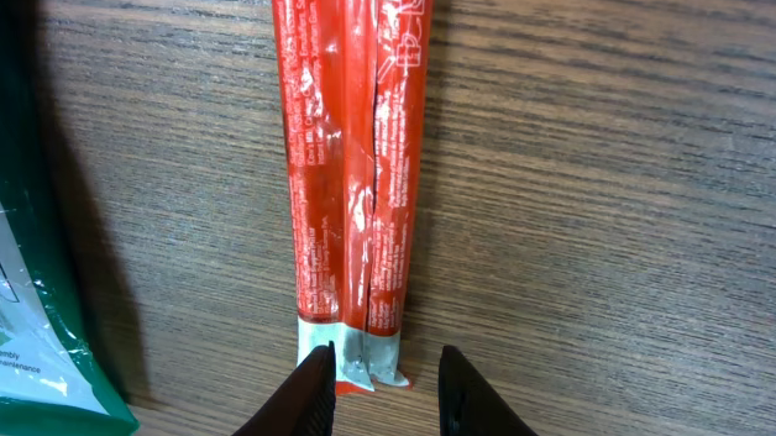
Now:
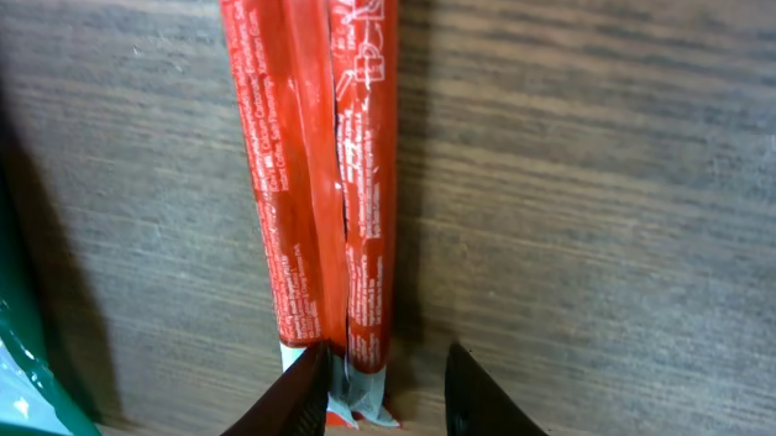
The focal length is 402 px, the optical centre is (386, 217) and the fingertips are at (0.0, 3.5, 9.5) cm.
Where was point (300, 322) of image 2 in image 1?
[318, 296]
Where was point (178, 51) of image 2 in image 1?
[216, 63]
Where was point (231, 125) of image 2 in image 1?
[262, 127]
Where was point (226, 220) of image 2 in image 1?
[254, 212]
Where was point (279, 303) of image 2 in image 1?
[301, 275]
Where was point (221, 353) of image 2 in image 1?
[245, 334]
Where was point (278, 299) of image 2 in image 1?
[300, 271]
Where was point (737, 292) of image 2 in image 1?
[704, 270]
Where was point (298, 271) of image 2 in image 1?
[322, 243]
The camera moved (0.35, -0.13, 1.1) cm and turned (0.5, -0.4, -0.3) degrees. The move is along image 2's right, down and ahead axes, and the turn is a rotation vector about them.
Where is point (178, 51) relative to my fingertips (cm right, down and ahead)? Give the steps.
In image 1: (216, 63)
Lens distortion: small
Without the rotation = (216, 63) rotated by (-0.5, 0.4, 0.3) degrees = (221, 67)
Shift in x = 221 - 178 = 43 px
Pixels from centre = 221 - 386 = -165 px
Depth = (focal length * move right - pixels from centre * move ahead) / shift = (402 * 0.35 - (-165) * 1.1) / 43 = (140.7 - (-181.5)) / 43 = 322.2 / 43 = 7.5 cm
Right of the camera = (x - centre x) * depth / focal length = (178 - 386) * 7.5 / 402 = -3.9 cm
Down from the camera = (y - centre y) * depth / focal length = (51 - 217) * 7.5 / 402 = -3.1 cm
From the fingertips = (right, down, depth) - fingertips = (-3.9, -3.1, 7.5) - (0.0, 3.5, 9.5) = (-3.9, -6.6, -2.0) cm
Would closing now pinch that exact spot? no
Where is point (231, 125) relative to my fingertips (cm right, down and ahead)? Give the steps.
In image 1: (262, 127)
Lens distortion: small
Without the rotation = (262, 127) rotated by (-0.5, 0.4, 0.3) degrees = (266, 130)
Shift in x = 266 - 231 = 35 px
Pixels from centre = 266 - 386 = -120 px
Depth = (focal length * move right - pixels from centre * move ahead) / shift = (402 * 0.35 - (-120) * 1.1) / 35 = (140.7 - (-132)) / 35 = 272.7 / 35 = 7.8 cm
Right of the camera = (x - centre x) * depth / focal length = (231 - 386) * 7.8 / 402 = -3.0 cm
Down from the camera = (y - centre y) * depth / focal length = (125 - 217) * 7.8 / 402 = -1.8 cm
From the fingertips = (right, down, depth) - fingertips = (-3.0, -1.8, 7.8) - (0.0, 3.5, 9.5) = (-3.0, -5.3, -1.7) cm
Would closing now pinch that exact spot? no
